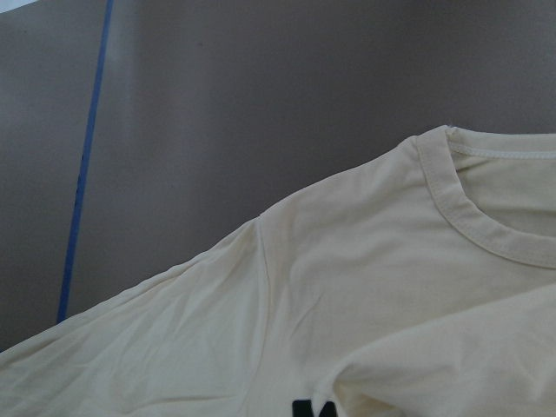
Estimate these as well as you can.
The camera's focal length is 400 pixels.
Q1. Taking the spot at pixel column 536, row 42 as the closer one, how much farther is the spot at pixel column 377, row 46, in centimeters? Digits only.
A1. 4.2

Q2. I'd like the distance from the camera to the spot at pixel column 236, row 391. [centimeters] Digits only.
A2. 27.6

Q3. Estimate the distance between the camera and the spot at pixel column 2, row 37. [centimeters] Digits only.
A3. 49.2

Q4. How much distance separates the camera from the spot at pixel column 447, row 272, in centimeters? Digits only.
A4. 24.5

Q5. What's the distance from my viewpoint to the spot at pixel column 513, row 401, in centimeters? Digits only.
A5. 20.6

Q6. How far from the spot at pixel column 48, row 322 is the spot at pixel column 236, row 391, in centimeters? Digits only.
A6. 19.6

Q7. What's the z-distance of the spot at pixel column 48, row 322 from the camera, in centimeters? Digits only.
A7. 35.7

